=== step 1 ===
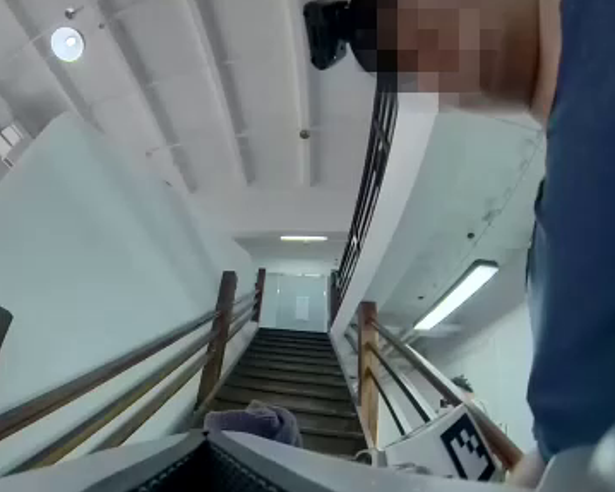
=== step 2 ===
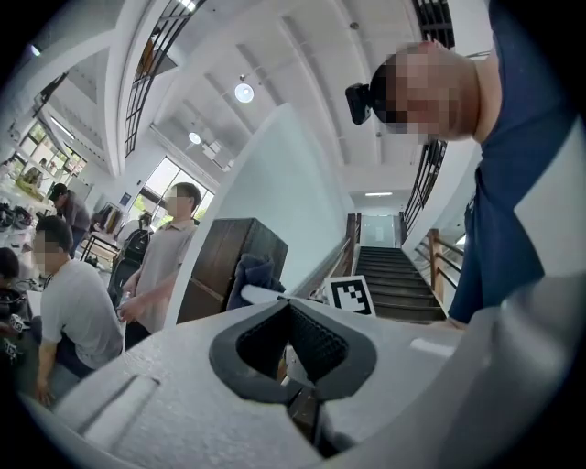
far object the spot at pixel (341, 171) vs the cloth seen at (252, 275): The spot at pixel (341, 171)
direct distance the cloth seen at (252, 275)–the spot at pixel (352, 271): 2.3 m
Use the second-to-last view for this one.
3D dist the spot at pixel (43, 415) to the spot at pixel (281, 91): 5.2 m
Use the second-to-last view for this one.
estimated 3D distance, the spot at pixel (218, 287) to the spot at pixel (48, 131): 2.1 m
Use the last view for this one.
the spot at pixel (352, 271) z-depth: 2.2 m
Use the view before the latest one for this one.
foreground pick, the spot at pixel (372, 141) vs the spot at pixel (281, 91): The spot at pixel (372, 141)
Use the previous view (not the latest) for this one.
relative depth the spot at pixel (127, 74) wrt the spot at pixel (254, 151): -1.8 m
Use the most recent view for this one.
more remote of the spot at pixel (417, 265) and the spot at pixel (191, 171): The spot at pixel (191, 171)
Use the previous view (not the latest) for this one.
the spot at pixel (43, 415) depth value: 0.4 m
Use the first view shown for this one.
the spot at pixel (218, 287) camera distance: 2.5 m
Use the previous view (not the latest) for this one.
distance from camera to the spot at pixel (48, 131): 0.6 m
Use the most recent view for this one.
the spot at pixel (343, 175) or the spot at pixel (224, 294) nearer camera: The spot at pixel (224, 294)
